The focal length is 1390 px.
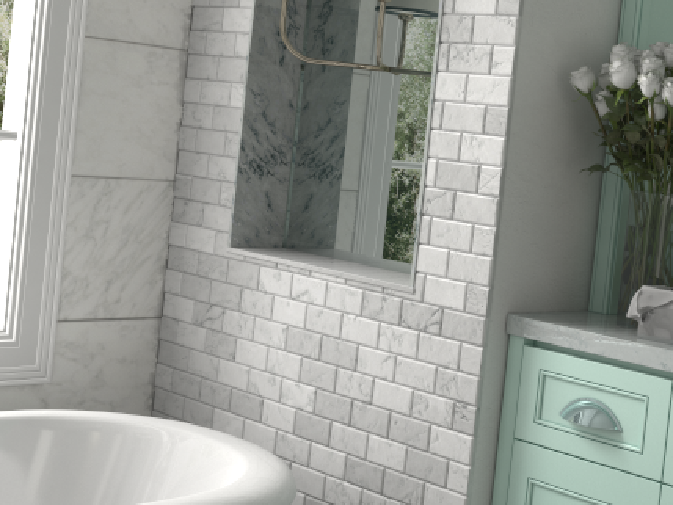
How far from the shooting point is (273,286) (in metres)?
3.62

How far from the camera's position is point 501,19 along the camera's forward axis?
3.04 meters

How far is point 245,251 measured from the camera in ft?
12.1

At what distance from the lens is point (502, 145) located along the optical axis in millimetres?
3039

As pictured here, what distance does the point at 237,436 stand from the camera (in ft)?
12.2

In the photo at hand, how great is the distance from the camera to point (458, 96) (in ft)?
10.3

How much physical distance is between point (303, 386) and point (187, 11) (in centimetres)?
112

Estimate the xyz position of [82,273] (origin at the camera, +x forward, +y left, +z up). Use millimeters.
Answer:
(3796, 671, -53)

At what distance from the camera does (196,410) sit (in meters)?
3.85

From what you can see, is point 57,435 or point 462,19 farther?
point 57,435

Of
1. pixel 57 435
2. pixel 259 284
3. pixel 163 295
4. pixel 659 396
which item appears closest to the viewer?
pixel 659 396

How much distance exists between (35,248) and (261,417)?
729 millimetres

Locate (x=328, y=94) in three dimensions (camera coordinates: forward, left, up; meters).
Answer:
(3.75, 0.02, 0.43)

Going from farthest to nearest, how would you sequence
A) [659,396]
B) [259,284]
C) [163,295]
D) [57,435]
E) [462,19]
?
[163,295], [259,284], [57,435], [462,19], [659,396]

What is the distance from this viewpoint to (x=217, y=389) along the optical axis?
3.79 m

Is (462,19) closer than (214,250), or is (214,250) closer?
(462,19)

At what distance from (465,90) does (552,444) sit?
81cm

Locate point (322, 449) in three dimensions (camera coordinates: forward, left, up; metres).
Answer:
(3.47, 0.03, -0.48)

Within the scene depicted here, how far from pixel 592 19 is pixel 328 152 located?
0.88 m

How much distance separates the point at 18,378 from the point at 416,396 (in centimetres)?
111

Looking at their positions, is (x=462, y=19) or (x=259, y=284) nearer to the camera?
(x=462, y=19)

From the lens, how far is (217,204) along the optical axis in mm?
3806

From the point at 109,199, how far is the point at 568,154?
4.29ft
